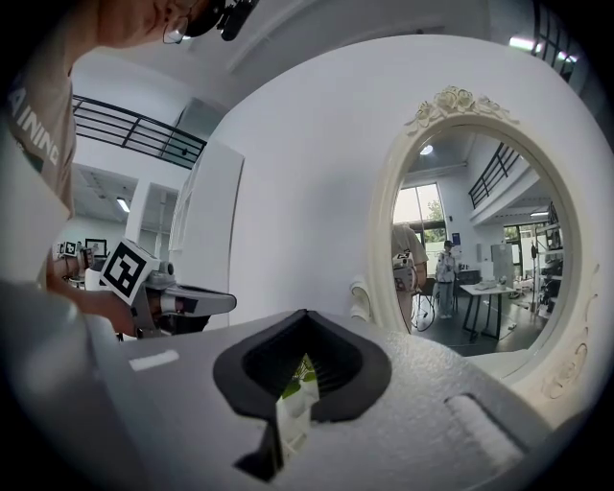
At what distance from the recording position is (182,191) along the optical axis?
1.01m

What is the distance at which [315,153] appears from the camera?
1.536ft

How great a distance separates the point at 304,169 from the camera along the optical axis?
0.49m

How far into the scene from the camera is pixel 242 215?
27.84 inches

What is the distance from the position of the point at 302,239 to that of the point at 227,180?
63.7cm

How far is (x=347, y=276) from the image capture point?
0.35 m

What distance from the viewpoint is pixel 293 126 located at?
57.6cm

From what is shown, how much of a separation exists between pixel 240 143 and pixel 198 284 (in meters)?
1.03

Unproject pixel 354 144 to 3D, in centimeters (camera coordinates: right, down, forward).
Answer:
(14.4, -29.2, 38.2)

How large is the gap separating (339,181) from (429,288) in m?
0.35

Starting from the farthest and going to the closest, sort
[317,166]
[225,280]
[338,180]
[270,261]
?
[225,280] → [270,261] → [317,166] → [338,180]

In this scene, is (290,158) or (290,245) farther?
(290,158)

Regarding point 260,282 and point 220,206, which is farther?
point 220,206

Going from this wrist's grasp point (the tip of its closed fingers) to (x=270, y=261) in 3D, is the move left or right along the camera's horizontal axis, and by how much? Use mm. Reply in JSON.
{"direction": "left", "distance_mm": 131}

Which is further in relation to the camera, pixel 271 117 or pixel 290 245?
pixel 271 117

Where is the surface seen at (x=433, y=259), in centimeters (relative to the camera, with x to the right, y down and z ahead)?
(25.2, 3.8, 23.5)

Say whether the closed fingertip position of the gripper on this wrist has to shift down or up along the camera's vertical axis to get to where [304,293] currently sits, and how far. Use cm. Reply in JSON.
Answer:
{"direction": "down", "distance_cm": 10.6}

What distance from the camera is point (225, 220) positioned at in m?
0.73

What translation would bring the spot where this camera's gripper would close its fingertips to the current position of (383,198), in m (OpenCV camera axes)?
(0.161, -0.137, 0.162)

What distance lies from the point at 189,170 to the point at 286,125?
258.8 cm

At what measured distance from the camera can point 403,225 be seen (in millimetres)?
268

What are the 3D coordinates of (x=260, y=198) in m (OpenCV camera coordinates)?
(-0.211, -0.187, 0.626)

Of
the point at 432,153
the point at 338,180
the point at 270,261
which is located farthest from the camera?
the point at 270,261

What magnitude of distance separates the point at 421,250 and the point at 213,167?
965mm

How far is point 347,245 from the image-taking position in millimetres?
359

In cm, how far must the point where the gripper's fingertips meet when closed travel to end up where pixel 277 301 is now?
41.2

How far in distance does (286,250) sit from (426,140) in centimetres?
49.4
